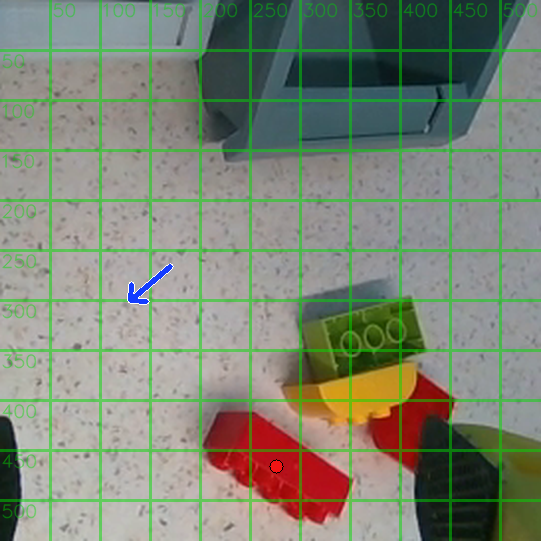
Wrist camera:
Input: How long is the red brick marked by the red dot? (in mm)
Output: Best guess, 70mm.
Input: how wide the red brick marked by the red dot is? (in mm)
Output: I'd say 31mm.
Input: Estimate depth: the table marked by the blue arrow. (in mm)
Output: Looks like 364mm.
